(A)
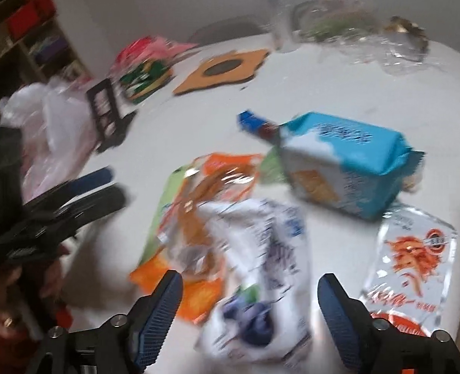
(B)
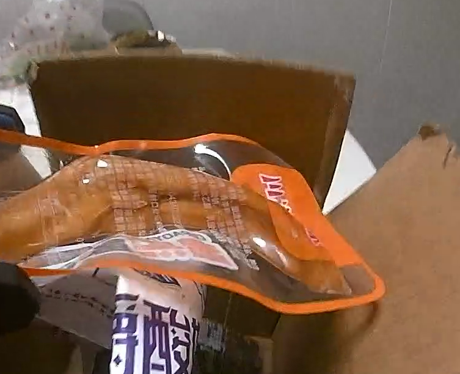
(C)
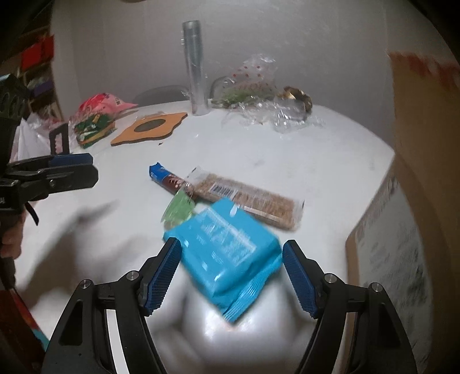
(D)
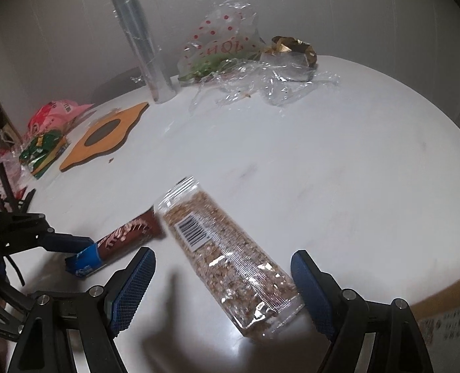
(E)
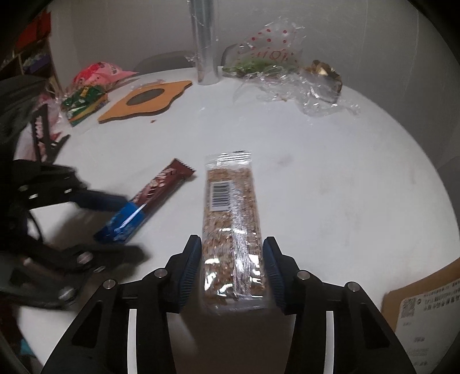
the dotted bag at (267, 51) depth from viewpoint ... 27.3 centimetres
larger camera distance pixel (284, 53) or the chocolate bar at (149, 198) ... pixel (284, 53)
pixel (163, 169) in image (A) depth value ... 30.4 centimetres
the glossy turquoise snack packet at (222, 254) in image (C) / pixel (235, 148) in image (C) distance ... 23.2 centimetres
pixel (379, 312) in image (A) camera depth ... 11.2 centimetres
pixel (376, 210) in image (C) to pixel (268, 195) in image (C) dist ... 12.2 centimetres
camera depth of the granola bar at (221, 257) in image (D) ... 13.1 centimetres
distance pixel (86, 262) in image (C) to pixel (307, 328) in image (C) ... 24.2 centimetres
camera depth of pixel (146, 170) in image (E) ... 18.5 centimetres
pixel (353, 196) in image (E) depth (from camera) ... 15.4 centimetres
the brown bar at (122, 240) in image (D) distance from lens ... 14.8 centimetres
